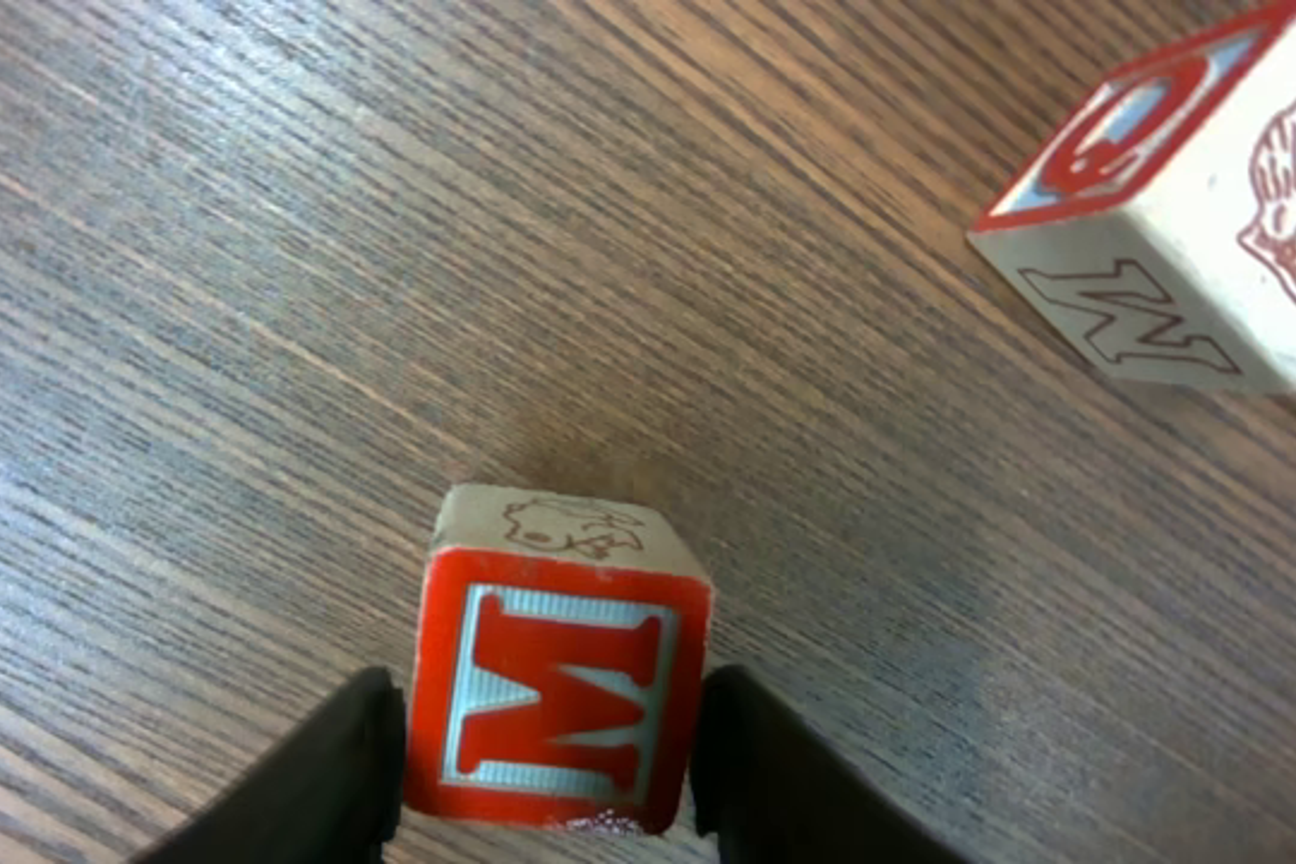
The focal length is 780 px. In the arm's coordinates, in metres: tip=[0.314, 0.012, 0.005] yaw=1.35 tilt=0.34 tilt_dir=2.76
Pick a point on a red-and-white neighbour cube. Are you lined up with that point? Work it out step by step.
Red-and-white neighbour cube: pixel (1194, 205)
Where the gripper would land: (552, 708)
Gap right in the picture: about 0.065 m
Gap up in the picture: about 0.060 m
Picture right, in the arm's axes = (cos(yaw), sin(yaw)) = (cos(1.35), sin(1.35)) = (0.219, 0.976)
Picture up, in the arm's axes = (-sin(yaw), cos(yaw)) = (-0.976, 0.219)
Move = gap right * picture right + gap up * picture up = 0.065 * (0.219, 0.976) + 0.060 * (-0.976, 0.219) = (-0.044, 0.077) m
Target = tip + move = (0.314, 0.012) + (-0.044, 0.077) = (0.270, 0.089) m
Length of the move = sqrt((-0.044)^2 + 0.077^2) = 0.089 m
Lined up (within 0.02 m)? 0.089 >= 0.02, so no
